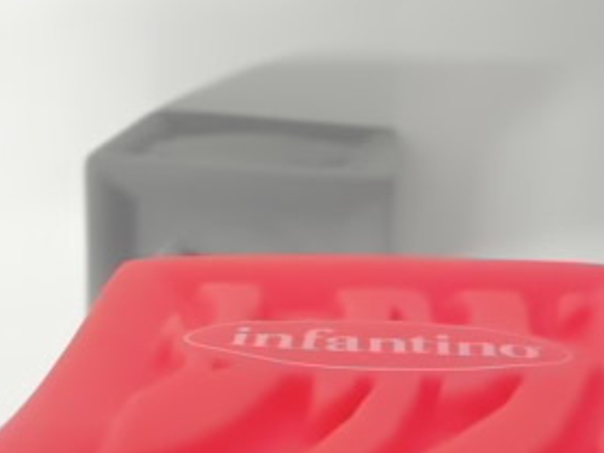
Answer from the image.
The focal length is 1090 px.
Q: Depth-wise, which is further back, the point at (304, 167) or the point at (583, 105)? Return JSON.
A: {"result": "point at (583, 105)"}
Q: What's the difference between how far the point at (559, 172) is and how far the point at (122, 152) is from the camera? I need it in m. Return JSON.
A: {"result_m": 0.039}
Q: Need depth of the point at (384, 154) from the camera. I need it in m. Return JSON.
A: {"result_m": 0.231}
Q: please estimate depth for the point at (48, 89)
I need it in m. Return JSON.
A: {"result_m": 0.249}
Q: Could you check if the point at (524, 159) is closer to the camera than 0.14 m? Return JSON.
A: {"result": false}
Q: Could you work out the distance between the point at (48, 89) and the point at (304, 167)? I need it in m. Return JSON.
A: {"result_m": 0.077}
